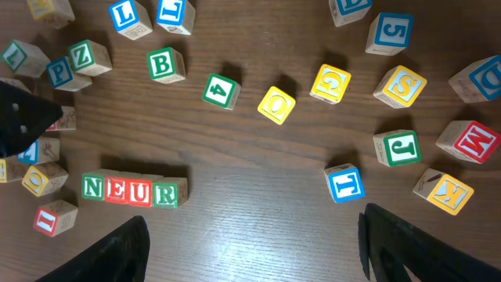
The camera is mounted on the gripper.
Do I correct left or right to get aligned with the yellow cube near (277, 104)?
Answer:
right
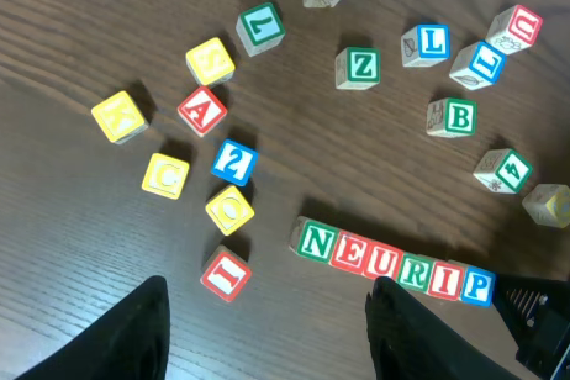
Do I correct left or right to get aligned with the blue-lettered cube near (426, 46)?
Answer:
right
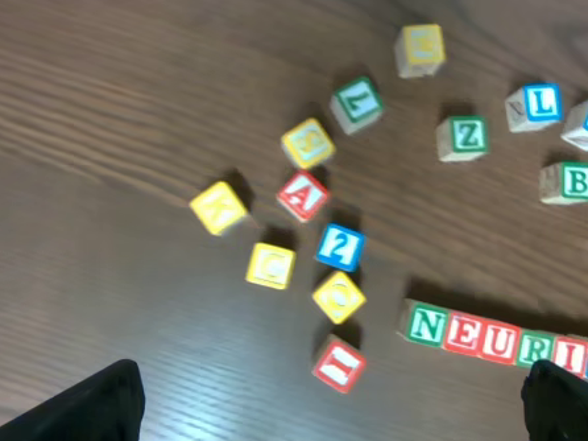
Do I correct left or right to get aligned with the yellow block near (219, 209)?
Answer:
left
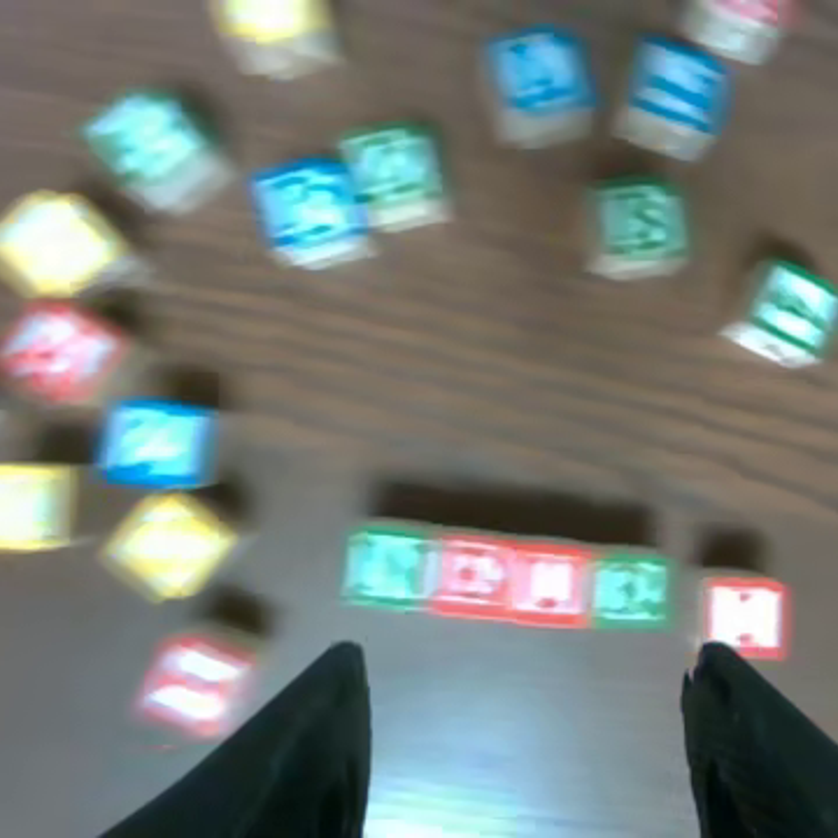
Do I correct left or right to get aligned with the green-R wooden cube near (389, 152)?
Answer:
left
